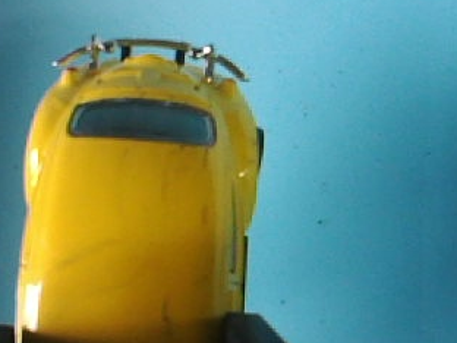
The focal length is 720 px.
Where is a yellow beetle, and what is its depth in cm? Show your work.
Position in the image: (142, 160)
Edge pixels: (17, 299), (231, 310)
Size in the image = √((231 - 17)² + (310 - 299)²) = 214 px
True size ≈ 3.2 cm
Depth = focal length × true size / size in the image = 720 × 3.2 / 214 = 10.8 cm
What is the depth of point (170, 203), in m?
0.106
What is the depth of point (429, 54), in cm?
19.8
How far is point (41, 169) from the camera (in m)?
0.113
